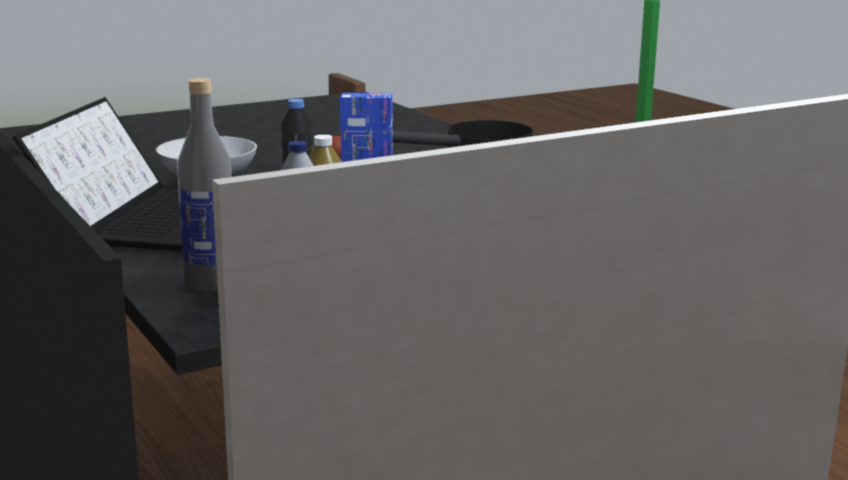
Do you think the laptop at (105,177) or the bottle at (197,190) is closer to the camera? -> The bottle is in front.
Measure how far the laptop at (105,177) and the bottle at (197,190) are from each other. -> About 0.44 metres, straight-line.
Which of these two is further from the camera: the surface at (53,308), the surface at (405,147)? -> The surface at (405,147), by depth.
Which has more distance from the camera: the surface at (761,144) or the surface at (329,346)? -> The surface at (761,144) is further.
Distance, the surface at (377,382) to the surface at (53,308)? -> I'd say 0.60 metres.
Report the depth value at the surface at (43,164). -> Approximately 1.78 metres.
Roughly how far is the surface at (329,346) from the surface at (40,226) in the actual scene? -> Straight line: 0.61 metres.
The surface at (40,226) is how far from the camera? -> That's 1.62 metres.
